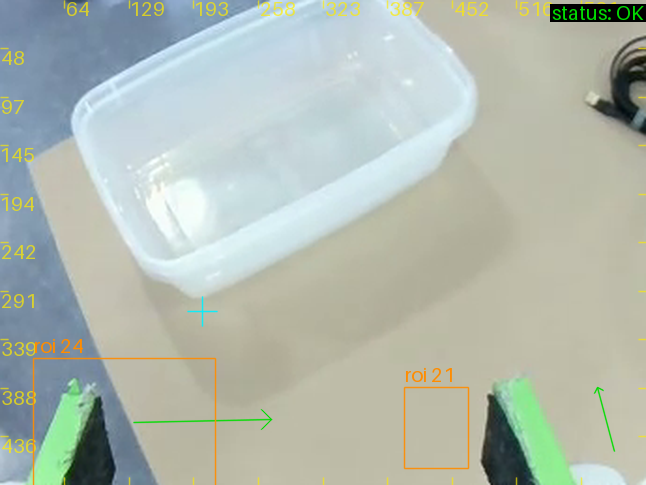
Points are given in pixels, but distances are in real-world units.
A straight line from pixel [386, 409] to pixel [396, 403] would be 1.0 centimeters long.
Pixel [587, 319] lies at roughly 60.3 centimeters from the camera.
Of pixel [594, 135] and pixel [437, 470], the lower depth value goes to pixel [437, 470].
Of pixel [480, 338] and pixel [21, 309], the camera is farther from pixel [21, 309].
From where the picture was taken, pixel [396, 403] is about 57.8 centimeters away.
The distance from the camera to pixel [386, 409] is 57.6 centimeters.
